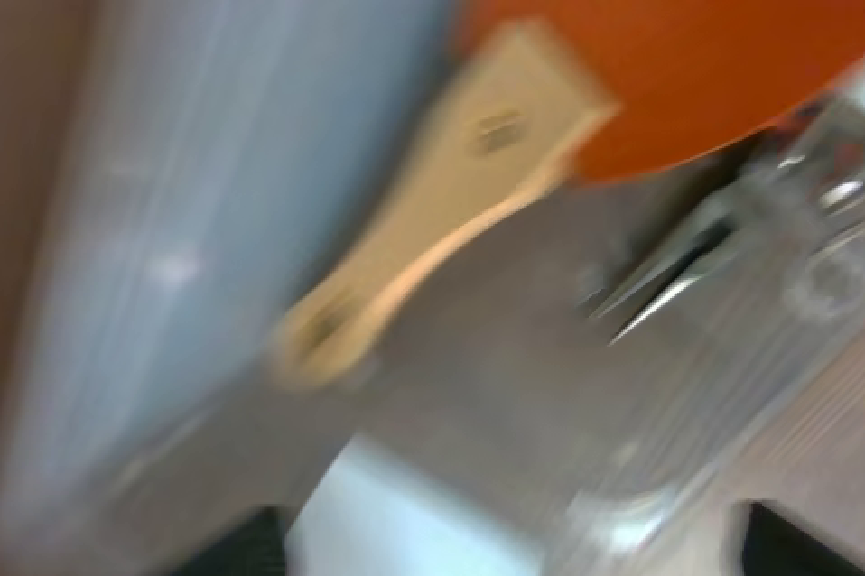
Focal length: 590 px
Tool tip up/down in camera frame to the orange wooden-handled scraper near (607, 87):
up
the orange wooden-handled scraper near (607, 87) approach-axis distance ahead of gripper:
8.4 cm
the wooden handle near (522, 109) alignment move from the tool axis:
right: 0.2 cm and up: 5.6 cm
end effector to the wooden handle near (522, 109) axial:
8.8 cm
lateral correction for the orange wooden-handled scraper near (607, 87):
right
